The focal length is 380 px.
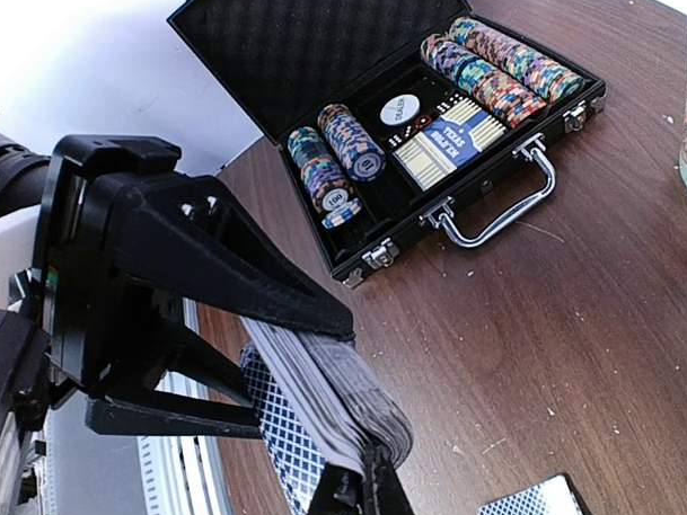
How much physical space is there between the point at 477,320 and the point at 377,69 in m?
0.301

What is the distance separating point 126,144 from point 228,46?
13.56 inches

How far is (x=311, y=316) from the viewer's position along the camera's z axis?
0.115 meters

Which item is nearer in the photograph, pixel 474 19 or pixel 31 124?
pixel 474 19

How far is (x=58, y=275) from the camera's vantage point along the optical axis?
93 mm

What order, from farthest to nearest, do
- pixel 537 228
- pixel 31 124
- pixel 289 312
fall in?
pixel 31 124 → pixel 537 228 → pixel 289 312

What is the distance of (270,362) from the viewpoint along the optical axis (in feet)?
0.337

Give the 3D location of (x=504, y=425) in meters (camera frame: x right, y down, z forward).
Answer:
(0.107, 0.112, 0.224)

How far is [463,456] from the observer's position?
0.746 feet

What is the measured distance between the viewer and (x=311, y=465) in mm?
99

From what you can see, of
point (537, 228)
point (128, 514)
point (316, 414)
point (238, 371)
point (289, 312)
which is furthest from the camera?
point (128, 514)

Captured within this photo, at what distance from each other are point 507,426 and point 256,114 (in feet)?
1.327

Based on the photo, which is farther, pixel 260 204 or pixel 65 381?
pixel 260 204

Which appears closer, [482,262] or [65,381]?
[65,381]

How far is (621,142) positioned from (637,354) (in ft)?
0.590

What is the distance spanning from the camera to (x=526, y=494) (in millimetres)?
193

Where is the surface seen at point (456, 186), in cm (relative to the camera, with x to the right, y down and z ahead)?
(8.8, -5.6, 28.8)

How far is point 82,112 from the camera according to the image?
48.2cm

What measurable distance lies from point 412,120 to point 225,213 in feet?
0.984

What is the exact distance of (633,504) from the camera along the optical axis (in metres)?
0.154

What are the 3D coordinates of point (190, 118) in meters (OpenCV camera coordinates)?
(-0.247, -0.221, 0.555)

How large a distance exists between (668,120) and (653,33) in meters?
0.143

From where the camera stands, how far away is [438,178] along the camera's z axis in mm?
308
